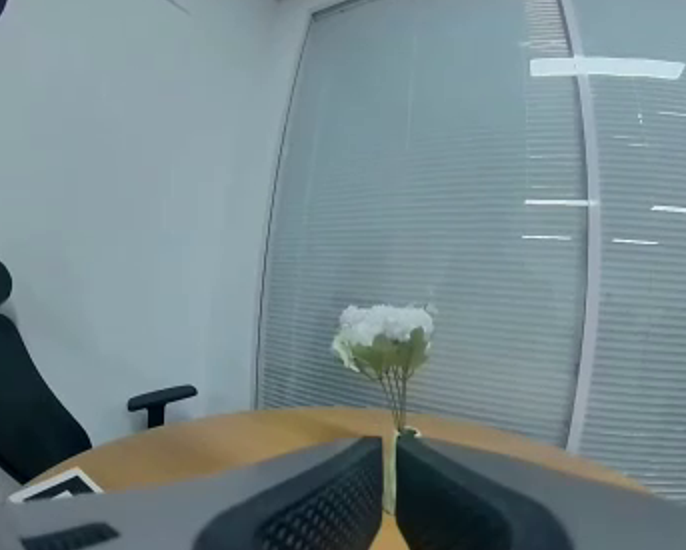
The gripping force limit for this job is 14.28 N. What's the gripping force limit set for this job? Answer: The gripping force limit is 14.28 N.
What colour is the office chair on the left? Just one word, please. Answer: Black
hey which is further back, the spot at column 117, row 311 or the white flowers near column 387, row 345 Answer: the spot at column 117, row 311
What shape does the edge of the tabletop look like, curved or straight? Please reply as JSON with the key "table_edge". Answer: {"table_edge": "curved"}
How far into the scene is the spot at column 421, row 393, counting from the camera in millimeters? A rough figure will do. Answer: 802mm
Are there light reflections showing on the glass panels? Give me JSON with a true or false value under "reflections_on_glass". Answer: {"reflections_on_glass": true}
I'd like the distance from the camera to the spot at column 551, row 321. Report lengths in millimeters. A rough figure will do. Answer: 639mm
